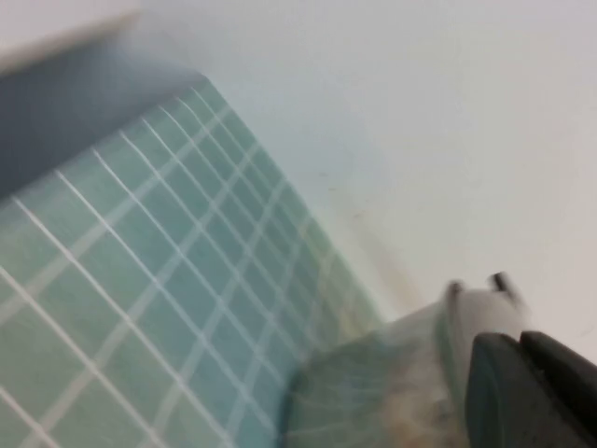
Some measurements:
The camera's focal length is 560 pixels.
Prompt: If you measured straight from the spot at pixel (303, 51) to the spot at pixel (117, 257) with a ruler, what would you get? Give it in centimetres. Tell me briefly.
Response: Estimated: 30.9 centimeters.

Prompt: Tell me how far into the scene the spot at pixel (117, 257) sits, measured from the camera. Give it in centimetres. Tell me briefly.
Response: It's roughly 34.2 centimeters from the lens.

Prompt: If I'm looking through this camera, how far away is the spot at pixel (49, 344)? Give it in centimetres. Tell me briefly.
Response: 26.7 centimeters.

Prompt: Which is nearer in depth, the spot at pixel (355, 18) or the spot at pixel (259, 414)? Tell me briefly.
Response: That would be the spot at pixel (259, 414).

